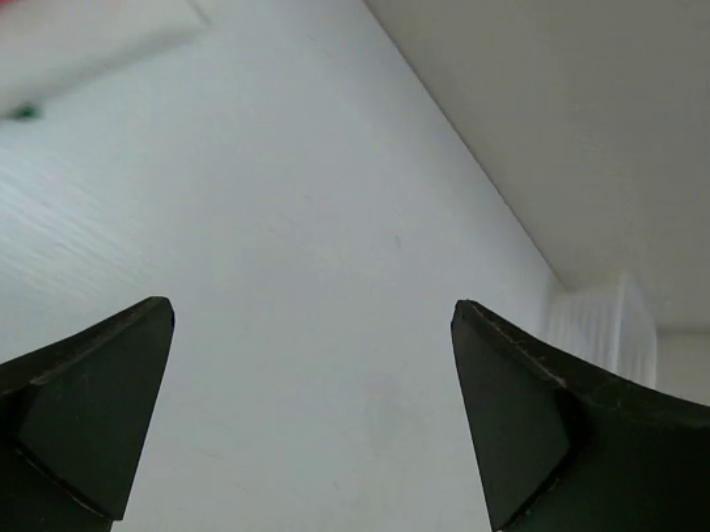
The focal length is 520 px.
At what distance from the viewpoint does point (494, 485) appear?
11.6cm

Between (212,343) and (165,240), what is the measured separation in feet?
0.24

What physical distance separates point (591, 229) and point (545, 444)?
2.168 ft

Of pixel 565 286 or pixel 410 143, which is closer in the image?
pixel 410 143

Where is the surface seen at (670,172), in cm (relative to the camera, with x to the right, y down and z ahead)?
(33.5, -10.0, 55.9)

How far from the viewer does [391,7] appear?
460 mm

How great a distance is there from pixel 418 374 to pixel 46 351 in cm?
43.7

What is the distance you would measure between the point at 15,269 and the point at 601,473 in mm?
260

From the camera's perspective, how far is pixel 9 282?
23.6cm

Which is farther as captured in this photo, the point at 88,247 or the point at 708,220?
the point at 708,220

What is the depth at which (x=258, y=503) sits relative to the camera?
0.35 meters

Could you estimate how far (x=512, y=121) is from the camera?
54.8 centimetres

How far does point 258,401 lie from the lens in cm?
35.5

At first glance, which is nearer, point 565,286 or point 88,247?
point 88,247

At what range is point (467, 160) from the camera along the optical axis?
596 mm

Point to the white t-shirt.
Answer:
(49, 45)

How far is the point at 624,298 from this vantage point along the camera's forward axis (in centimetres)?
74.9

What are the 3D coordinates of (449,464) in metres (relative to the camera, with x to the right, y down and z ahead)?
(0.100, 0.211, 0.556)
